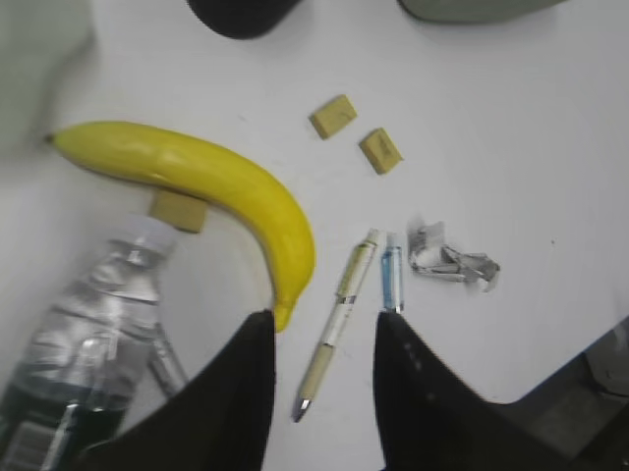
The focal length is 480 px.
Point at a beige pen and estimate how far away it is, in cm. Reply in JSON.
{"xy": [334, 324], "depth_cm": 35.2}
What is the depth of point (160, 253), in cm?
26.7
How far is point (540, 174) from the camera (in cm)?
47.6
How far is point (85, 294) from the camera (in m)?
0.25
